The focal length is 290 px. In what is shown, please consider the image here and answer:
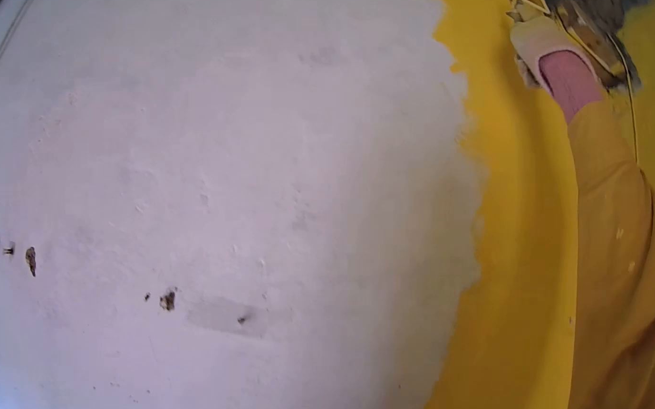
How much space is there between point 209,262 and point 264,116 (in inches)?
5.44

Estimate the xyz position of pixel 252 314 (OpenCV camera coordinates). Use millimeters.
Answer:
(-66, 96, 236)

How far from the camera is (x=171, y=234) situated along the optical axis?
0.756 feet

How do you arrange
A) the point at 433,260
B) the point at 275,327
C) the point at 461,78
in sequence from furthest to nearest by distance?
the point at 461,78 → the point at 433,260 → the point at 275,327

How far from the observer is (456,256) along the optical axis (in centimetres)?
27.4

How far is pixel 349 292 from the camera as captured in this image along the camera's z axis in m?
0.252

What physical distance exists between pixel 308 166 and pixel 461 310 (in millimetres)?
212

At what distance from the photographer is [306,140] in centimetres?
26.0

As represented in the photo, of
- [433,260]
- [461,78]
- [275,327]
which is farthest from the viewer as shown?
[461,78]

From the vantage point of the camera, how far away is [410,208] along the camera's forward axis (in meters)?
0.272

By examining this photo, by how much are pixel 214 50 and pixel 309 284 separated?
0.247m

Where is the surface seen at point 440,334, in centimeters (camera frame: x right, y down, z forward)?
(11.5, 13.3, 26.2)

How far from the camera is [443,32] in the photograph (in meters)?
0.305

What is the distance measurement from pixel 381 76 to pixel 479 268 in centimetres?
22.8

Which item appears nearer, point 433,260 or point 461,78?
point 433,260

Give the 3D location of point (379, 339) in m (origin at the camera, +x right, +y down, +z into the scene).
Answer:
(0.048, 0.127, 0.252)

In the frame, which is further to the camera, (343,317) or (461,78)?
(461,78)

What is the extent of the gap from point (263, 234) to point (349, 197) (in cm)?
8.2

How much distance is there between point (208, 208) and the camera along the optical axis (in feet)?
0.781

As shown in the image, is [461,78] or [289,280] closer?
[289,280]

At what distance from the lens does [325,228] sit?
0.255 meters

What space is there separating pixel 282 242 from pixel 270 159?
0.073 m

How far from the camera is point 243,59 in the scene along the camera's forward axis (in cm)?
25.7
